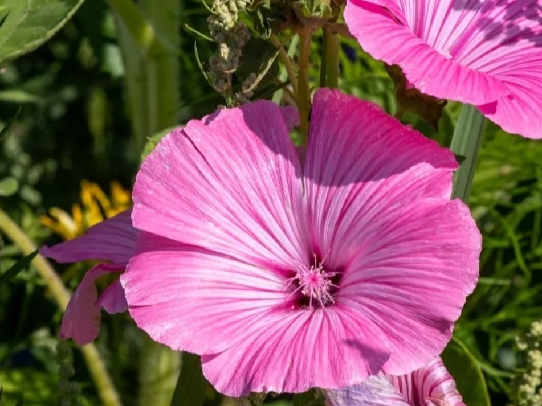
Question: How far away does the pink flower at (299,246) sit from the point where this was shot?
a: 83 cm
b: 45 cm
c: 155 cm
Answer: b: 45 cm

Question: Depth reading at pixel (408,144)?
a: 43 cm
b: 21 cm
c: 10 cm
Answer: a: 43 cm

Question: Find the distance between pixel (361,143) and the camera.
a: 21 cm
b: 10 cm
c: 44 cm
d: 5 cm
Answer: c: 44 cm

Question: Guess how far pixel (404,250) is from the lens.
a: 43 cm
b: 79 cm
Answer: a: 43 cm

